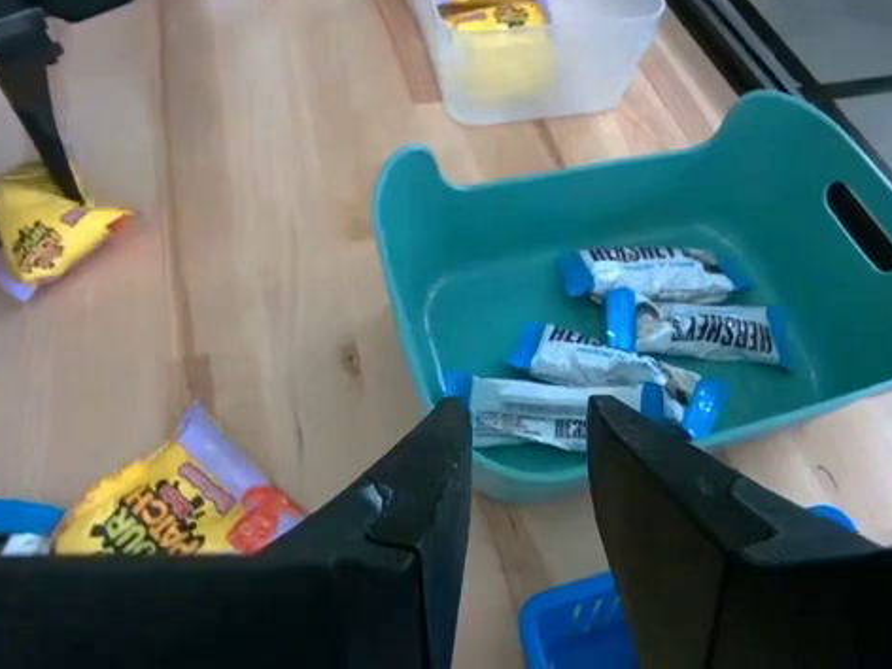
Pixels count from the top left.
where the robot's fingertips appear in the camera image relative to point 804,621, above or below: Above.
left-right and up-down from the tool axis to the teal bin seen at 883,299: Right 6.0 inches / down 0.8 inches.
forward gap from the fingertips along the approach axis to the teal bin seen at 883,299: 5.6 inches.
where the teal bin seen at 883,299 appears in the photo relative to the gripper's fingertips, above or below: Above.
